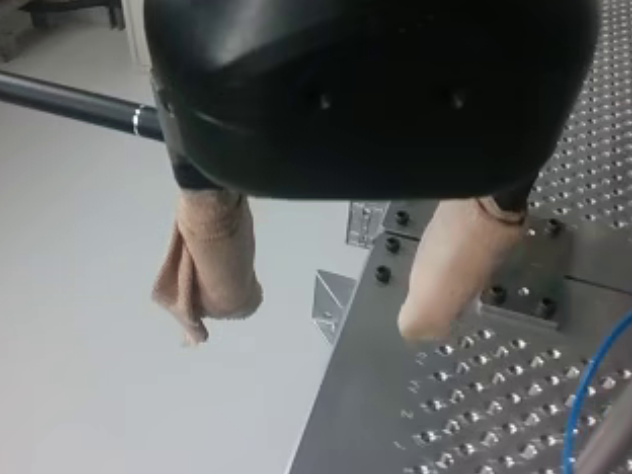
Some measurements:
<question>For this image, determine the depth of pixel column 114, row 442. No need to be exact. Spell it out.</question>
<answer>one hundred two centimetres</answer>
<question>Find the distance between pixel column 31, row 134 and the camera. No need to be exact. Spell it out.</question>
<answer>one hundred sixty-seven centimetres</answer>
<question>Which one is farther, camera-wise: pixel column 391, row 264 or pixel column 124, row 171?</question>
<answer>pixel column 124, row 171</answer>
